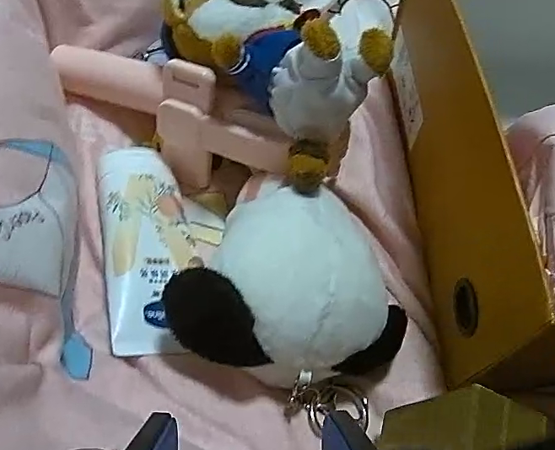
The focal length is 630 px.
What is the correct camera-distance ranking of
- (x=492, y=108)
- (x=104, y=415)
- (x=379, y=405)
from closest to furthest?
(x=104, y=415) → (x=492, y=108) → (x=379, y=405)

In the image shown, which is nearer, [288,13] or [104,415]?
[104,415]

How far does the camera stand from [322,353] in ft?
0.83

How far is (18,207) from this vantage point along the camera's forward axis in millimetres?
231

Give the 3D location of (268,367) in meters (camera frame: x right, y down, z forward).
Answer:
(-0.003, 0.058, 0.253)

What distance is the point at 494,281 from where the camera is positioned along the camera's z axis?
24.7 centimetres

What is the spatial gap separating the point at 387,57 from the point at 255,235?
98 mm

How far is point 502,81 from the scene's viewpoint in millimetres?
395

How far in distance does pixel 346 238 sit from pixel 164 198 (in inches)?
3.89

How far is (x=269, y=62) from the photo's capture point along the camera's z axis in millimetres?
280

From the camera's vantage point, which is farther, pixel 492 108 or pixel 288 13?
pixel 288 13

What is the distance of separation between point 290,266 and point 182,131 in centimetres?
10.4

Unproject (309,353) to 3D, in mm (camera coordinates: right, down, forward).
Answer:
(13, 52, 251)

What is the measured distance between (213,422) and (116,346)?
0.180 feet

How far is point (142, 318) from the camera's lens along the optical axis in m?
0.28

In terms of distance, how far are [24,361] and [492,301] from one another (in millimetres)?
185

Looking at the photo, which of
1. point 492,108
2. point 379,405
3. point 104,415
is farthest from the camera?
point 379,405

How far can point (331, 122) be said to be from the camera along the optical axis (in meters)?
0.28

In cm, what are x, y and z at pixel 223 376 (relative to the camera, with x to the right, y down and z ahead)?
(-2.3, 6.5, 26.5)

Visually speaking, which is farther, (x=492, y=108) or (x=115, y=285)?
(x=115, y=285)

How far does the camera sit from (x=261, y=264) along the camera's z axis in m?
0.25

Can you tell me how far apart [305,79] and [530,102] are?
0.660 ft

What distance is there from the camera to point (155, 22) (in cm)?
37.7
